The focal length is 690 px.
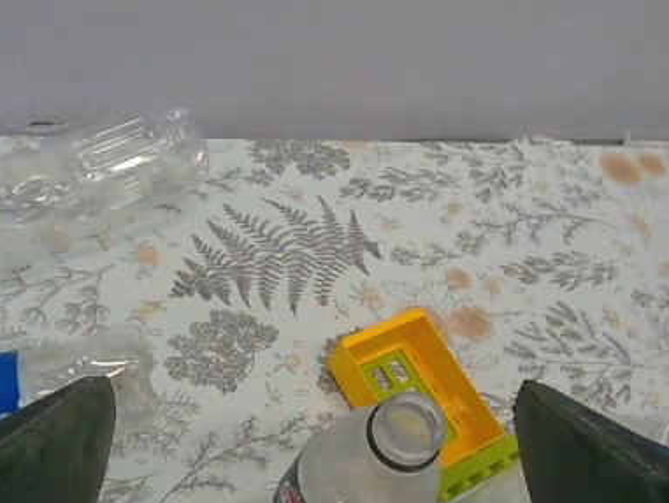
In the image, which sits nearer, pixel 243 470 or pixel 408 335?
pixel 243 470

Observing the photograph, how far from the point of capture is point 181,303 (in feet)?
1.45

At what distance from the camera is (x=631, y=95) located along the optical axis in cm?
64.7

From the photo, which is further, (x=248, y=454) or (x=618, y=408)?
(x=618, y=408)

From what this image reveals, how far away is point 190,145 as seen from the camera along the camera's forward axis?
43.1cm

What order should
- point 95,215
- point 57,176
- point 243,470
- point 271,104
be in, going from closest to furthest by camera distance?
1. point 243,470
2. point 57,176
3. point 95,215
4. point 271,104

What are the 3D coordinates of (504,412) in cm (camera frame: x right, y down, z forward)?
(11.3, 10.7, 45.2)

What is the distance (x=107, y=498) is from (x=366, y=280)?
0.743 ft

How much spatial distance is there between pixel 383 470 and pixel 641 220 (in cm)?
44.0

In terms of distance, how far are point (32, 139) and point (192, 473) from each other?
272 mm

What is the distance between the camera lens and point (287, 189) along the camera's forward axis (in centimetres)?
52.5

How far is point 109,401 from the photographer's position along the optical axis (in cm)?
14.9

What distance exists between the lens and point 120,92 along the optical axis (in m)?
0.50

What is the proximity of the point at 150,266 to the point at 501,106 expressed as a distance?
1.111 ft

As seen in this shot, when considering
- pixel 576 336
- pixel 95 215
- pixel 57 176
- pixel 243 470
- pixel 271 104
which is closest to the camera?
pixel 243 470

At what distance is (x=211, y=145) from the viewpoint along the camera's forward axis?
53.5 centimetres

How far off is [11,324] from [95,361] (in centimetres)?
9.6

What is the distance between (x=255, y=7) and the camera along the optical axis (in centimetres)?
47.8

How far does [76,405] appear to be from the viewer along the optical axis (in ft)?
0.41

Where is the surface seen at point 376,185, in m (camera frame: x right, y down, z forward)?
(0.033, -0.051, 0.552)

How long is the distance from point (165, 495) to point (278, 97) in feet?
1.02

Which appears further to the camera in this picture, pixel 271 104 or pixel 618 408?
pixel 271 104

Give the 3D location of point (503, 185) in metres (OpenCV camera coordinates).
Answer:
(0.141, -0.054, 0.589)
